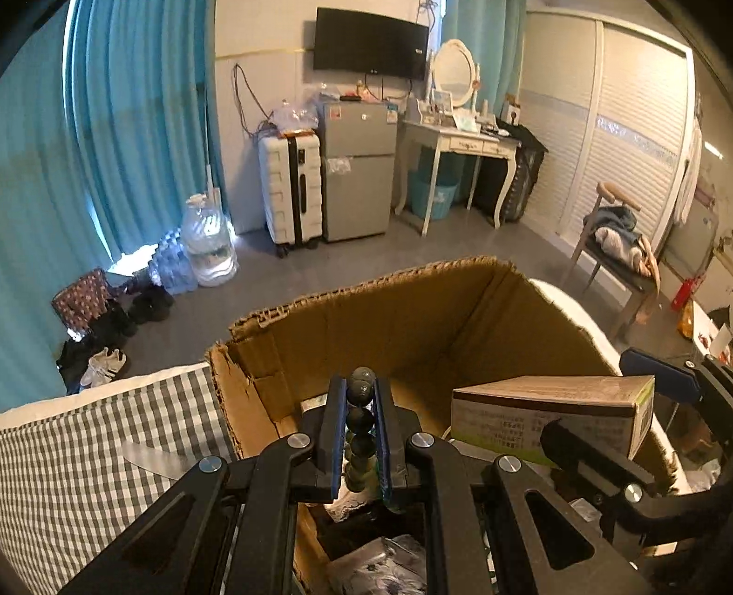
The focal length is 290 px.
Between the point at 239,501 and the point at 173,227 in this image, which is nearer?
the point at 239,501

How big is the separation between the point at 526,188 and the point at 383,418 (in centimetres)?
237.7

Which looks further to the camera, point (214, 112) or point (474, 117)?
point (474, 117)

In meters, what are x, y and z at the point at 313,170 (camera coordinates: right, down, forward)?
(-0.256, -0.626, 1.295)

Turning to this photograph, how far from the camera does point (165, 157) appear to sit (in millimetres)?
1240

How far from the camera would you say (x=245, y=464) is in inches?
2.62

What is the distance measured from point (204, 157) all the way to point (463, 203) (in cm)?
198.9

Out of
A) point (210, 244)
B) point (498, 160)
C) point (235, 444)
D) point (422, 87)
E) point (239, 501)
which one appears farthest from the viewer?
point (498, 160)

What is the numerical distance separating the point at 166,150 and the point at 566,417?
1.928 metres

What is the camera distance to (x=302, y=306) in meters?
0.161

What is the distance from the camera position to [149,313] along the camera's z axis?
1080mm

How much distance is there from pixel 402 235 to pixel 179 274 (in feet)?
4.279

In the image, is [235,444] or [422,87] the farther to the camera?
[422,87]

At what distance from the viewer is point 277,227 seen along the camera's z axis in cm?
141.2

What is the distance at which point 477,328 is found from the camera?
266 millimetres

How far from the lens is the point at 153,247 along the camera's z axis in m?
1.513

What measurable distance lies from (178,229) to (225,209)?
33.2 cm

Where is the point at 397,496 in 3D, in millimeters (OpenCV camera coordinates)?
(8, 50, 60)

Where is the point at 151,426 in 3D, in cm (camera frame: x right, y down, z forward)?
(-22.9, 13.4, 21.8)

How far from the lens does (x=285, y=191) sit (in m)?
1.299

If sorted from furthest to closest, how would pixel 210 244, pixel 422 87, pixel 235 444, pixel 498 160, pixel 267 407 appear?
1. pixel 498 160
2. pixel 422 87
3. pixel 210 244
4. pixel 267 407
5. pixel 235 444

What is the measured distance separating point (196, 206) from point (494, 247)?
1772 mm

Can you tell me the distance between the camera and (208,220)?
3.656ft
